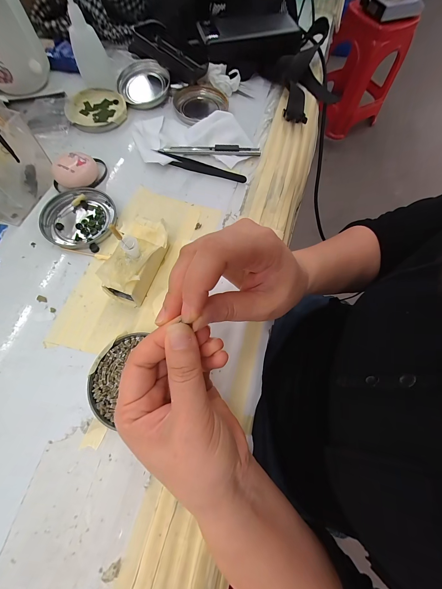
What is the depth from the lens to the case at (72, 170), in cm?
27.9
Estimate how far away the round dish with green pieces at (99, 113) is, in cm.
33.0
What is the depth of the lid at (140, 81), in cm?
34.1
